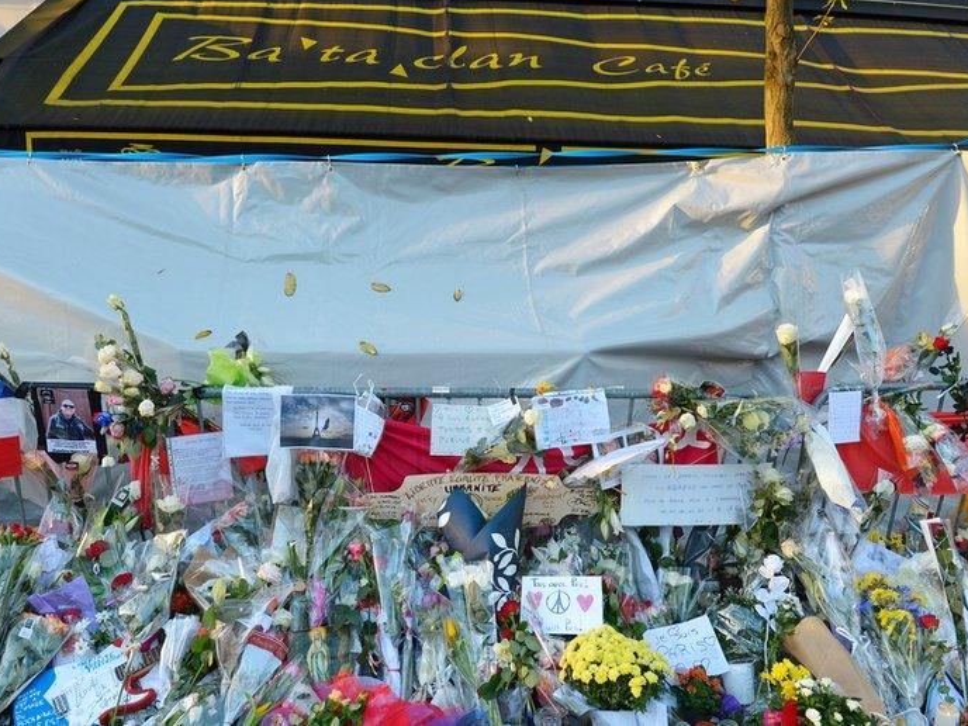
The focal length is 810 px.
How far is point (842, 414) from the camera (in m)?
3.125
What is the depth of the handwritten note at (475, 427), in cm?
308.0
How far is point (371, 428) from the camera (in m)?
3.010
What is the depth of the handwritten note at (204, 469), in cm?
310.9
